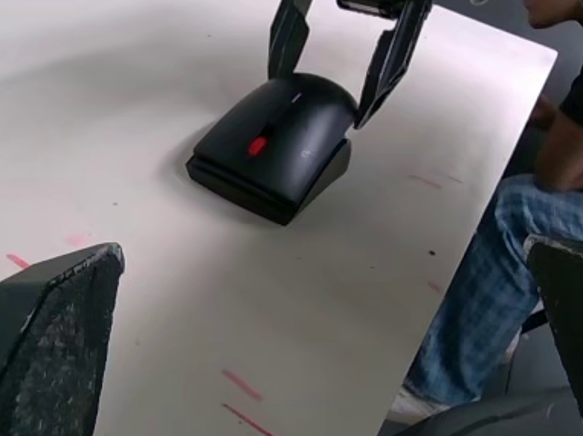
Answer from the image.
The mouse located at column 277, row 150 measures 6.0 cm across.
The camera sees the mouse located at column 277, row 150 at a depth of 27.5 cm.
